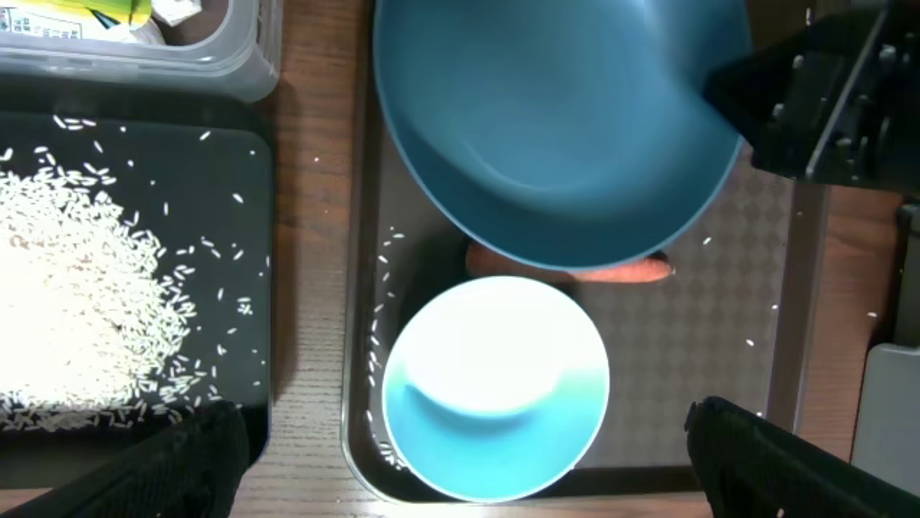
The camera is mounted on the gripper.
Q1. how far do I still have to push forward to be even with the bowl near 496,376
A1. 15.3 cm

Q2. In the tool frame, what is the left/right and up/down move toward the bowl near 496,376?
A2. right: 2.1 cm; down: 11.6 cm

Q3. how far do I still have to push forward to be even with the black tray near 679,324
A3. 18.4 cm

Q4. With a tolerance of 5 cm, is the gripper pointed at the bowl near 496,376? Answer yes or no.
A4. no

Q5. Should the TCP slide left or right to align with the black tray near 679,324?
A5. right

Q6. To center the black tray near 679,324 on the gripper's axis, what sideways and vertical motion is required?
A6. right: 14.1 cm; down: 9.9 cm

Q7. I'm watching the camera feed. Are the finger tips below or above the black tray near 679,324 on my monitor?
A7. below

